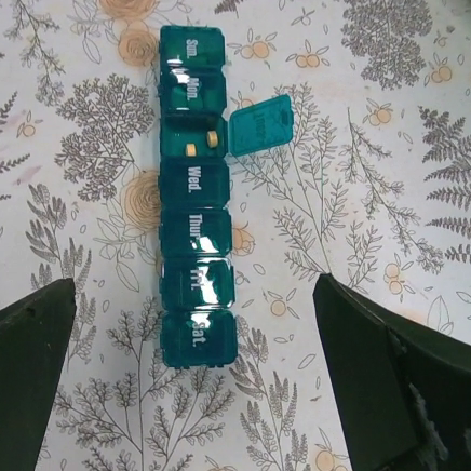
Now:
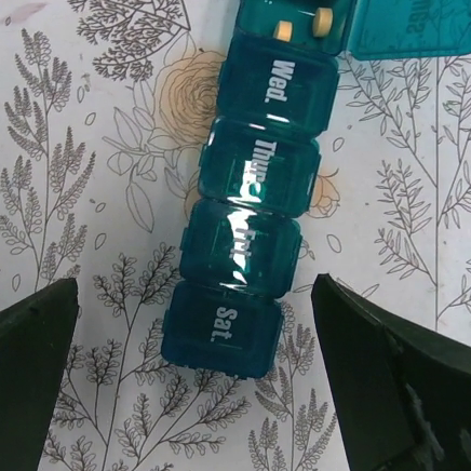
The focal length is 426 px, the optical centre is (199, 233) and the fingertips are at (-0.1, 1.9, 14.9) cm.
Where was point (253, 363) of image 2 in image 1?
[225, 354]
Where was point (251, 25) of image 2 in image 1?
[170, 150]
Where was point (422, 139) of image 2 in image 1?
[294, 191]
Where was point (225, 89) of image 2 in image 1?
[163, 190]
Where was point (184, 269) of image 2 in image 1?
[165, 304]
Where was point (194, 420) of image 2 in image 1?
[199, 416]
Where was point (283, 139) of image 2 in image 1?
[205, 211]
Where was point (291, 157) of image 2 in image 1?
[214, 221]
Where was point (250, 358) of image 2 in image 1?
[221, 351]
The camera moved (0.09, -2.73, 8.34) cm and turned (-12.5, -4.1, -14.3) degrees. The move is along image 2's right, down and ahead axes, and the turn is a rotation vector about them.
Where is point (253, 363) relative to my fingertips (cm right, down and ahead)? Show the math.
In image 1: (225, 354)
Lens distortion: small
Corrected for the turn = (225, 354) rotated by (12.5, 4.1, 14.3) degrees = (236, 265)
Shift in y = 265 − 363 = -98 px
Pixels from centre = 265 − 233 = 32 px
Depth = (focal length × move down − pixels from centre × move ahead) / shift = (426 × (-2.73) − 32 × 8.34) / (-98) = (-1162.98 − 266.88) / (-98) = -1429.86 / (-98) = 14.6 cm
Right of the camera = (x − centre x) × depth / focal length = (253 − 199) × 14.6 / 426 = 1.9 cm
Down from the camera = (y − centre y) × depth / focal length = (363 − 233) × 14.6 / 426 = 4.5 cm
From the fingertips = (right, down, depth) − fingertips = (1.9, 4.5, 14.6) − (-0.1, 1.9, 14.9) = (2.0, 2.6, -0.3) cm
If I closed now, would that point be between the fingertips? maybe
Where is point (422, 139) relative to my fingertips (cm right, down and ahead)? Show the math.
In image 1: (294, 191)
Lens distortion: small
Corrected for the turn = (294, 191) rotated by (12.5, 4.1, 14.3) degrees = (351, 124)
Shift in x = 351 − 422 = -71 px
Pixels from centre = 351 − 199 = 152 px
Depth = (focal length × move right − pixels from centre × move ahead) / shift = (426 × 0.09 − 152 × 8.34) / (-71) = (38.34 − 1267.68) / (-71) = -1229.34 / (-71) = 17.3 cm
Right of the camera ≈ 9.2 cm
Down from the camera ≈ -3.9 cm
From the fingertips = (right, down, depth) − fingertips = (9.2, -3.9, 17.3) − (-0.1, 1.9, 14.9) = (9.3, -5.8, 2.4) cm
If I closed now, would that point be between the fingertips? no
